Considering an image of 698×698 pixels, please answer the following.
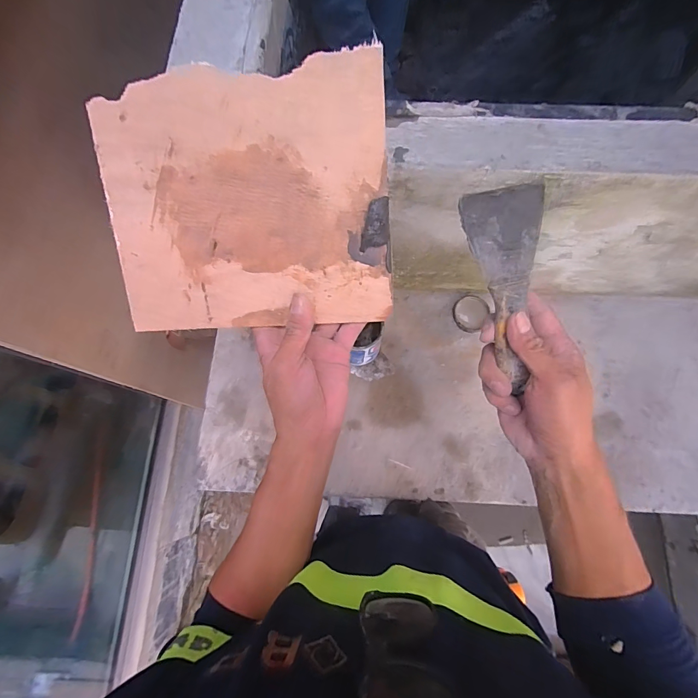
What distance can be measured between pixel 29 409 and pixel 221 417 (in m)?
0.438

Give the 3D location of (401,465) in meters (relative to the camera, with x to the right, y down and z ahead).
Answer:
(0.110, 0.247, 0.782)

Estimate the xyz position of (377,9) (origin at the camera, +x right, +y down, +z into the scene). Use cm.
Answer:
(8.2, -98.6, 107.5)

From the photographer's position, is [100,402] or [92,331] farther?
[100,402]

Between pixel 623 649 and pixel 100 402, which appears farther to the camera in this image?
pixel 100 402

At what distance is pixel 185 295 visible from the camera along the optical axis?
332mm

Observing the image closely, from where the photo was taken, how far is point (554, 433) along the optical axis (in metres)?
0.297

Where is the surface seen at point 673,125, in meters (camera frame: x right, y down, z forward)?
(0.484, -0.333, 0.552)

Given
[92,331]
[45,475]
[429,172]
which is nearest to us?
[429,172]

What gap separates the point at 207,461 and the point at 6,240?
1.701 ft

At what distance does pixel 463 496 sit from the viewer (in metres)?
0.764

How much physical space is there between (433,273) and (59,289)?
0.758 metres

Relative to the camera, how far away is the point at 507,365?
33.2cm

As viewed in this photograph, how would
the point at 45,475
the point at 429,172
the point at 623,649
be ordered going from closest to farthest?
the point at 623,649 < the point at 429,172 < the point at 45,475

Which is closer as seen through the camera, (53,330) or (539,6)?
(53,330)

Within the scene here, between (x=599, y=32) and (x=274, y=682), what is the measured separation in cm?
241.6

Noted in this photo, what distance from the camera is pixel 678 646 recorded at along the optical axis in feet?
0.914

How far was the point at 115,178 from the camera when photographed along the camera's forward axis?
0.306 metres

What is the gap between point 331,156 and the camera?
0.307 m

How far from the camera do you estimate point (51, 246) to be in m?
0.685

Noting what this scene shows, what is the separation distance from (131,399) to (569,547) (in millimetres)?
1756

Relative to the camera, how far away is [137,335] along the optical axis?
95.0 cm

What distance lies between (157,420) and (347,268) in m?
1.045
